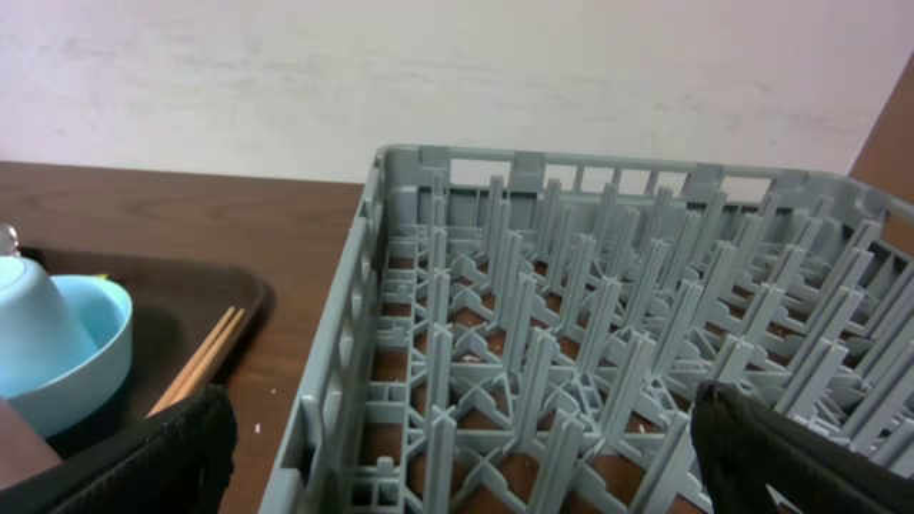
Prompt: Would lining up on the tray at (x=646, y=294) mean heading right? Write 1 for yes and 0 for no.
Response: 1

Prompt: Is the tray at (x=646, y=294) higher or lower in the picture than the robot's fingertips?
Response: higher

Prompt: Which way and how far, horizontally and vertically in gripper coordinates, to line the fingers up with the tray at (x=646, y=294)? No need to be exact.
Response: right 15 centimetres; down 11 centimetres

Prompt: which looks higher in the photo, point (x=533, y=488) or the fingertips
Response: the fingertips

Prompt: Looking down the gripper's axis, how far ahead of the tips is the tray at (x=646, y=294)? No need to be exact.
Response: 24 centimetres

